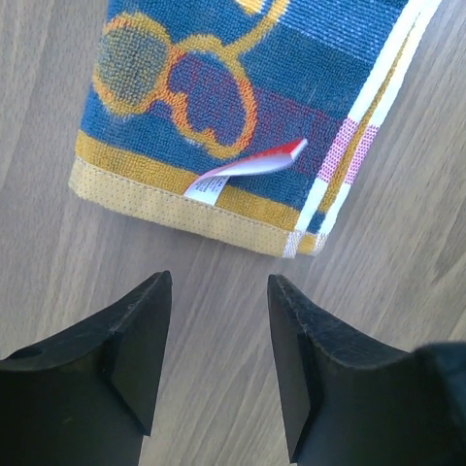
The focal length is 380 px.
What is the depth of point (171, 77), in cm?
15.9
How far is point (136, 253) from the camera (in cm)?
20.2
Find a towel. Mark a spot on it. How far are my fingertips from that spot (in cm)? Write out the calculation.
Where the fingertips would meet: pixel (218, 280), depth ~ 14.9 cm
Towel: pixel (206, 84), depth ~ 16.4 cm
Forward = object depth - fingertip depth = 16.4 - 14.9 = 1.5 cm
Right of the fingertips ~ -0.6 cm
Down from the fingertips ~ -8.3 cm
Distance = sqrt(forward**2 + right**2 + down**2) = sqrt(1.5**2 + (-0.6)**2 + (-8.3)**2) = 8.5 cm
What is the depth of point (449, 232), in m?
0.190
